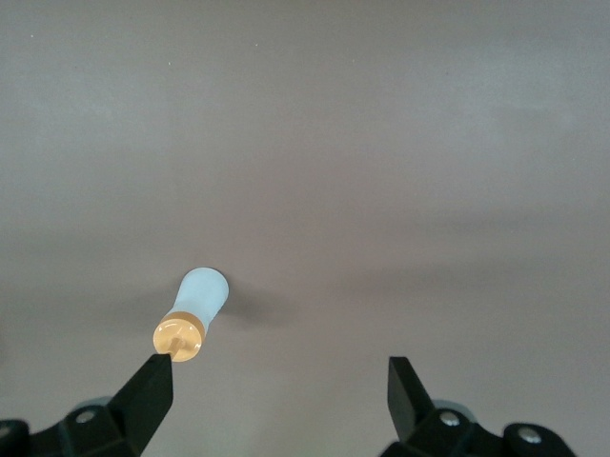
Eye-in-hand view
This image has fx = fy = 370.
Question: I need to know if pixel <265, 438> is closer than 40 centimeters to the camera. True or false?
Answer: false

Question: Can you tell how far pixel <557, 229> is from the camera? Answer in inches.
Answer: 22.1 inches

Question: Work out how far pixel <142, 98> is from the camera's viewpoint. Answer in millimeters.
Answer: 496 millimeters

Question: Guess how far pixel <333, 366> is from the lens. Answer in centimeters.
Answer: 59.5 centimeters

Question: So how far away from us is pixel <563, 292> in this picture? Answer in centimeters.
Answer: 58.4 centimeters

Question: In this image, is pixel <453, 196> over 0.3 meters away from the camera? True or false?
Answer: true

